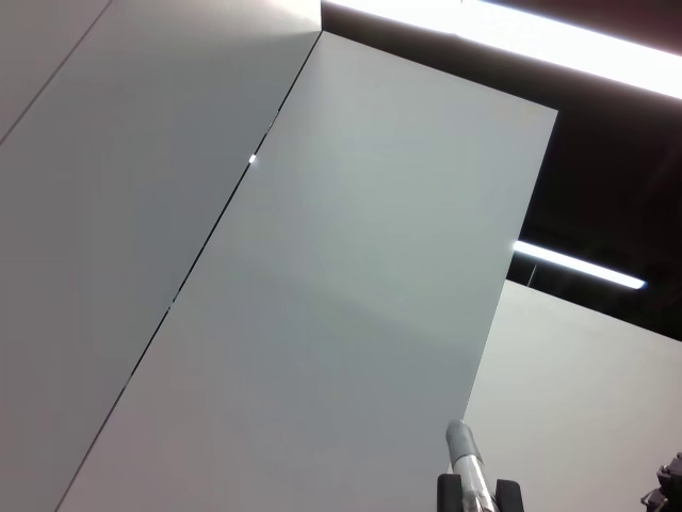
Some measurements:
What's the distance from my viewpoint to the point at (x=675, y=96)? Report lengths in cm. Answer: Depth: 262.2 cm.
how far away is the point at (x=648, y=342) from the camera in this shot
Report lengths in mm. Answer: About 3230 mm.
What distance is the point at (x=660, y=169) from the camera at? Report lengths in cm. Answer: Estimated at 324.8 cm.
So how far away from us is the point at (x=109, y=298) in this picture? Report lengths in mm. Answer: Looks like 691 mm.
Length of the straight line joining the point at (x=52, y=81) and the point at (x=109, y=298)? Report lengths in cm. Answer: roughly 26.0 cm
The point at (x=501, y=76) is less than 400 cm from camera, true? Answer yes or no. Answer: Yes.
